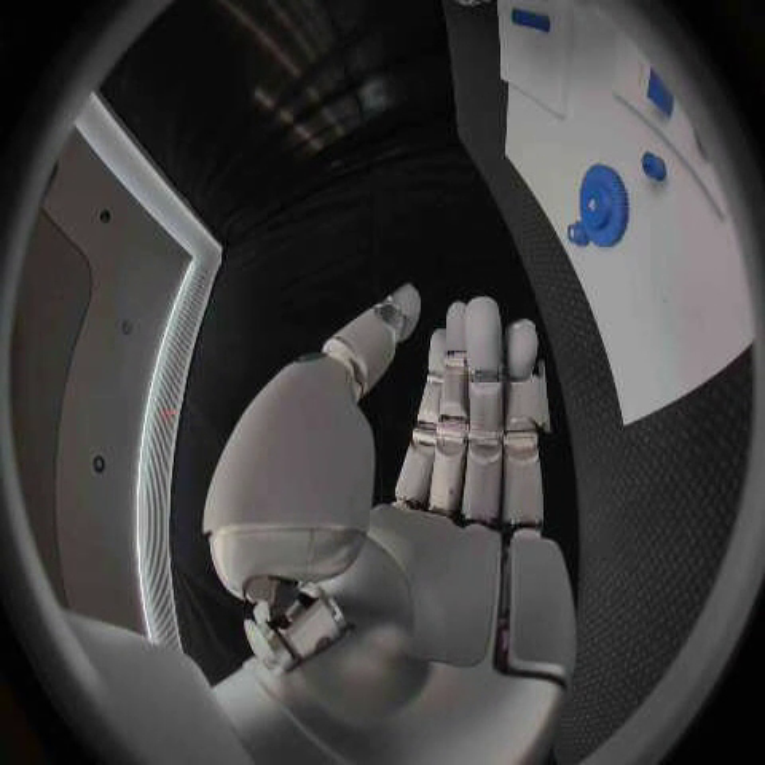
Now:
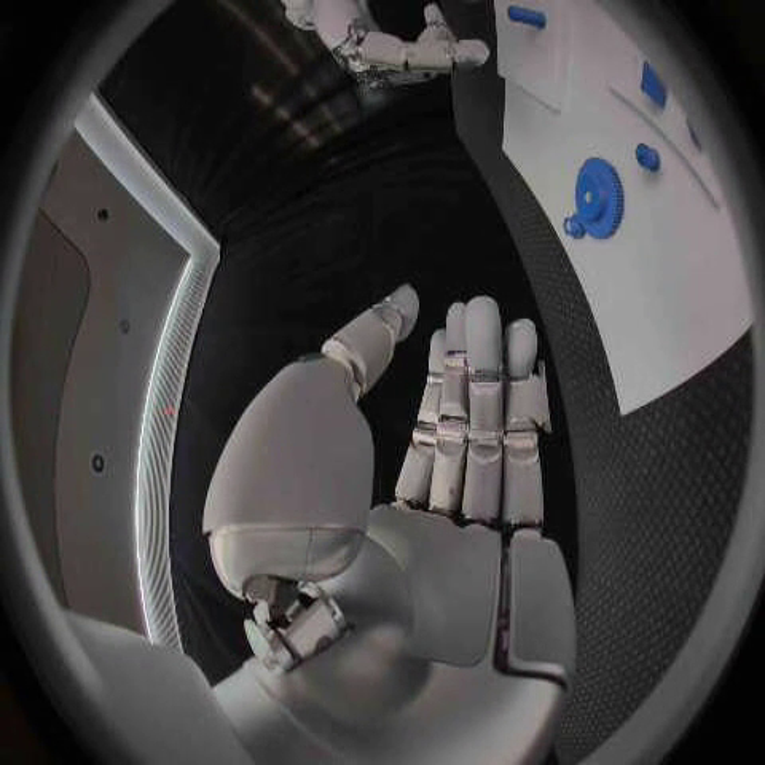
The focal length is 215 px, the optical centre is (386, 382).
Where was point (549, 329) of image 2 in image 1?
[550, 330]
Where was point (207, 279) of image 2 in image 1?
[209, 281]
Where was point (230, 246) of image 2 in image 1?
[231, 248]
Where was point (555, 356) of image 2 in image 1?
[556, 358]
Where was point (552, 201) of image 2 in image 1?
[554, 205]
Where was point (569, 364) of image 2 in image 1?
[571, 364]
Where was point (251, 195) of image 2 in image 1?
[253, 197]
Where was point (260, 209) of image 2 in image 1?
[262, 211]
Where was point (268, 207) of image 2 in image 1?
[270, 210]
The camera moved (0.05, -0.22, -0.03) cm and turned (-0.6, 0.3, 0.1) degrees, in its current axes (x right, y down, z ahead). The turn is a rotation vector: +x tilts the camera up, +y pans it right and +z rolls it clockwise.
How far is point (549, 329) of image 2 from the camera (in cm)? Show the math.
In image 1: (550, 330)
Lens distortion: too large to triangulate
Estimated depth ~ 27.1 cm
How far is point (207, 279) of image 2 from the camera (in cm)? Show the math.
In image 1: (209, 281)
Lens distortion: too large to triangulate
Estimated depth ~ 114.9 cm
